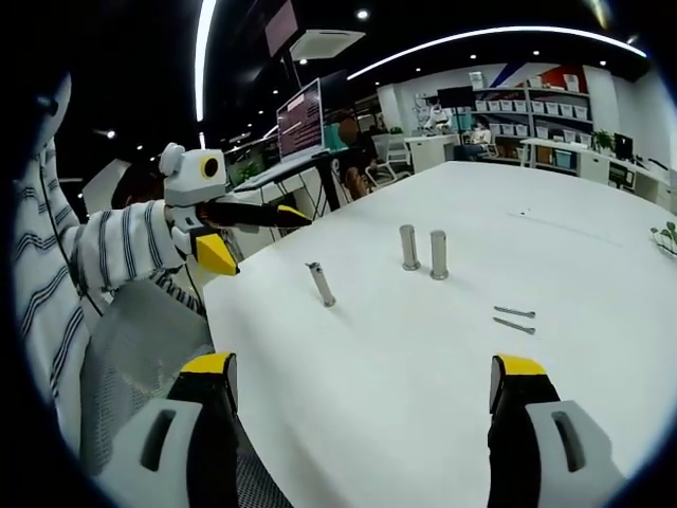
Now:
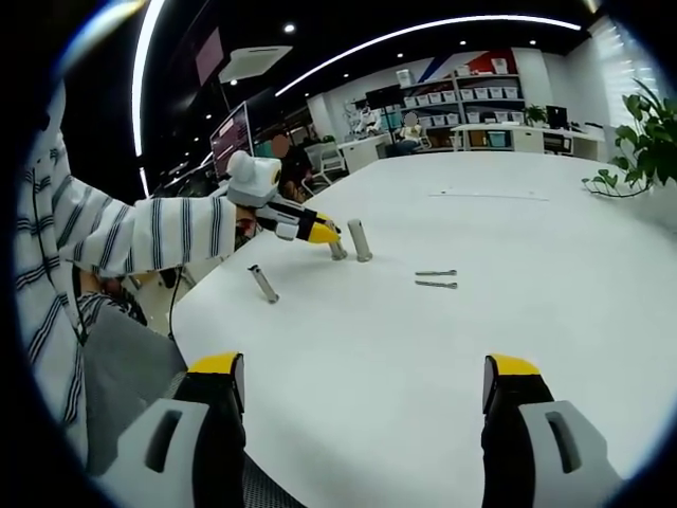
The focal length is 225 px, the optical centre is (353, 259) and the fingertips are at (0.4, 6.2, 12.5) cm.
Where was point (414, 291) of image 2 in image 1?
[490, 328]
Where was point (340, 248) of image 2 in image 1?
[414, 257]
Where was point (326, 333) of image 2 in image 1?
[388, 360]
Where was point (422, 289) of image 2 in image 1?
[500, 328]
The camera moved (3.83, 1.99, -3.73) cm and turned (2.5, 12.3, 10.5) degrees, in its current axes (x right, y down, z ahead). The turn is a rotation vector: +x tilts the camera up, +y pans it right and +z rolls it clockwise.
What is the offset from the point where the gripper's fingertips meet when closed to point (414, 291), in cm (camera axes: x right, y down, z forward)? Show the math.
In image 1: (490, 328)
Lens distortion: too large to triangulate
Depth by eye ≈ 25.9 cm
Right of the camera ≈ 7.2 cm
Down from the camera ≈ 3.9 cm
Offset = (right, down, depth) - fingertips = (7.2, 3.9, 25.9) - (0.4, 6.2, 12.5) = (6.8, -2.3, 13.4) cm
Between the fingers? no
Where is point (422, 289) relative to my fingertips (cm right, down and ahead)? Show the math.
In image 1: (500, 328)
Lens distortion: too large to triangulate
Depth by eye ≈ 25.7 cm
Right of the camera ≈ 8.3 cm
Down from the camera ≈ 3.6 cm
Offset = (right, down, depth) - fingertips = (8.3, 3.6, 25.7) - (0.4, 6.2, 12.5) = (7.9, -2.6, 13.2) cm
Between the fingers? no
